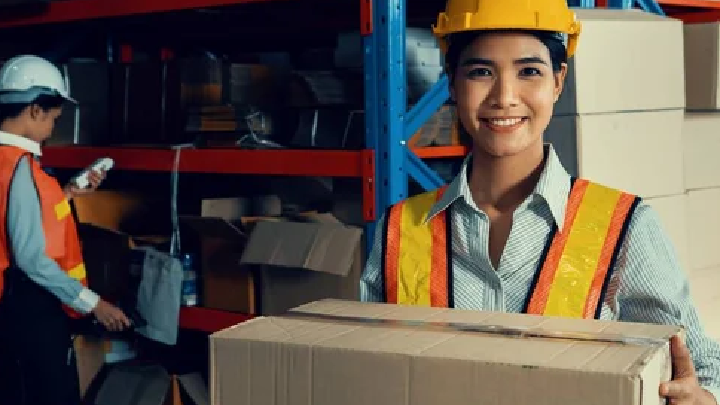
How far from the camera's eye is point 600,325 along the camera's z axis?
53.1 inches

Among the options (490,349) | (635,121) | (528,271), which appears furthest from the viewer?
(635,121)

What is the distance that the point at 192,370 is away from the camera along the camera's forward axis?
14.2 ft

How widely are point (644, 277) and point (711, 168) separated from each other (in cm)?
197

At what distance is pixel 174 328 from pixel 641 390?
9.83 ft

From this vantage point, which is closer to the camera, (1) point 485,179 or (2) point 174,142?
(1) point 485,179

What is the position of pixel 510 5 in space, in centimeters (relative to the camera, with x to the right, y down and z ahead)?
(24, -31, 170)

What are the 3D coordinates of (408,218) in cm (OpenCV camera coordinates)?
(8, 3, 187)

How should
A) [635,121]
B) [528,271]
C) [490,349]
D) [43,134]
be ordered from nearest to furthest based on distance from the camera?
[490,349]
[528,271]
[635,121]
[43,134]

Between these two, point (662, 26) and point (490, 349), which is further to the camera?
point (662, 26)

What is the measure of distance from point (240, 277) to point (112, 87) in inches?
47.8

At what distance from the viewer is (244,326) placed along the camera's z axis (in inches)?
52.8

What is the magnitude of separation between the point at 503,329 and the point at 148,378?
307 centimetres

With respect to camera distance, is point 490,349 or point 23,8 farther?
point 23,8

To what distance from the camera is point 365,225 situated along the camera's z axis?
11.8ft

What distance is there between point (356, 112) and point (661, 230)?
2.03m

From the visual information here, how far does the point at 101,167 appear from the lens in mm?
4005

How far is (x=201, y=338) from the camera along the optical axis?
14.7 feet

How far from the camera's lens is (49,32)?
4991mm

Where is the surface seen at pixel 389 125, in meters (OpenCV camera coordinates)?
(0.09, -0.23, 3.15)

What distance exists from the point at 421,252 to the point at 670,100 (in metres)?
1.67

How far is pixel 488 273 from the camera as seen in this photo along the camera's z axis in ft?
5.70

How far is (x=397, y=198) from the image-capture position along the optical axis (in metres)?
3.18
